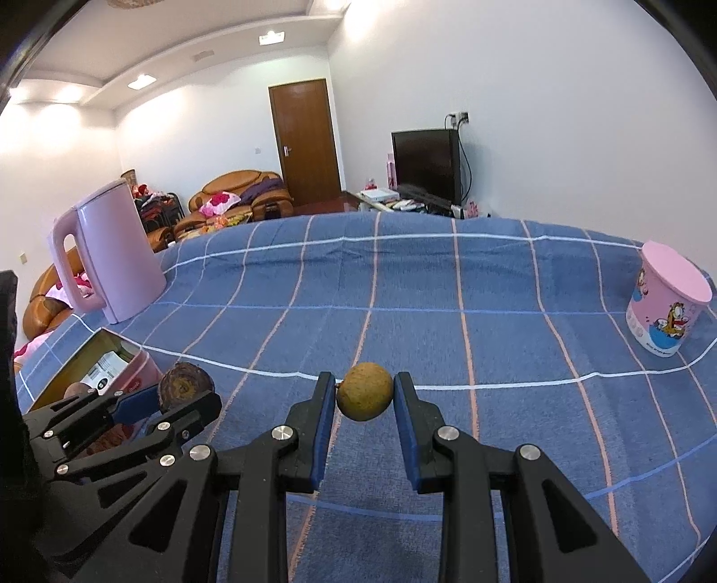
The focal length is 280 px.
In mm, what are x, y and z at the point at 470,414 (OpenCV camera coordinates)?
(71, 69, 159)

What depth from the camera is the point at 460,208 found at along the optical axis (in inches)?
50.92

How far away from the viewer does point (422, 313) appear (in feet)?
0.83

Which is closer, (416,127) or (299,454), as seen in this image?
(299,454)

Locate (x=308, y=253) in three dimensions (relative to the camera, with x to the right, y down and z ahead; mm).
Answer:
(-63, -65, 319)

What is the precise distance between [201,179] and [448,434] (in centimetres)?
445.5

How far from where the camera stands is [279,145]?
3457mm

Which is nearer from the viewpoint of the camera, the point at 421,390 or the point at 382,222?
the point at 421,390

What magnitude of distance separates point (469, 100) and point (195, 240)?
151.0 centimetres

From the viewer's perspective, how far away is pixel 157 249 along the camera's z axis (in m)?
2.44

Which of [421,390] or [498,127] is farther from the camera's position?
[498,127]

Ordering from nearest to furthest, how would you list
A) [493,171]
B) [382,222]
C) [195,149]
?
[382,222] → [493,171] → [195,149]

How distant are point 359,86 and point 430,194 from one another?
1961 mm

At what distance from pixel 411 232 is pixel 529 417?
0.22 metres

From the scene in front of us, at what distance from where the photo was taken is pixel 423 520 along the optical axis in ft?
0.36

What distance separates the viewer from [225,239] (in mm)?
368

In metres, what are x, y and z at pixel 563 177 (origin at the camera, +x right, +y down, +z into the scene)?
(0.810, -0.525, 0.791)

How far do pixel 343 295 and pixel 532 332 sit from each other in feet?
0.63

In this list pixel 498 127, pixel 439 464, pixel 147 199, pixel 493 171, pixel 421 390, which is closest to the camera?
pixel 439 464

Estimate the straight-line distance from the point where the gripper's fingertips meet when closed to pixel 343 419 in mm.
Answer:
57

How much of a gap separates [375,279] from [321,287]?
60 mm

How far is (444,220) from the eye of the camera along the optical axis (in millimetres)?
294

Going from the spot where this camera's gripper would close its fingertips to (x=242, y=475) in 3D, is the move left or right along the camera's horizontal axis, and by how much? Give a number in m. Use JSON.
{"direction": "left", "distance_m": 0.032}

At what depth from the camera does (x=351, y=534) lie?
10.7 cm

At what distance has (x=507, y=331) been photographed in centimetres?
21.8

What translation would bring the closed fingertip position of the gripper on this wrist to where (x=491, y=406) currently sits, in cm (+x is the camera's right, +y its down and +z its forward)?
(8.5, 2.9, 3.2)

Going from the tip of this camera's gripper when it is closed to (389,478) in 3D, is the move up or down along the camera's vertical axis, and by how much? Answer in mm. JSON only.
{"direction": "down", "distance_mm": 59}
